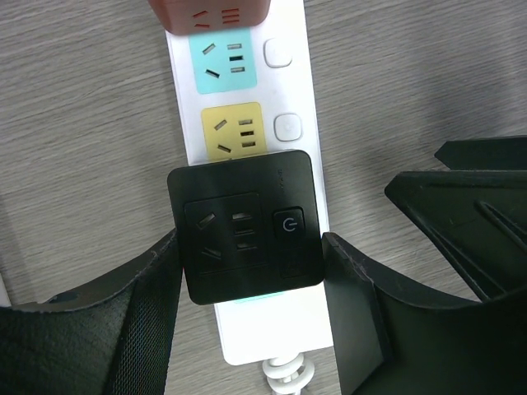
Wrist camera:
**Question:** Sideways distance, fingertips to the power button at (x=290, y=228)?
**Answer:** right by 1.4 cm

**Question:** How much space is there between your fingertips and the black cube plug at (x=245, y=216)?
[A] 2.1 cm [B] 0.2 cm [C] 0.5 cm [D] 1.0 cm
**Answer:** [A] 2.1 cm

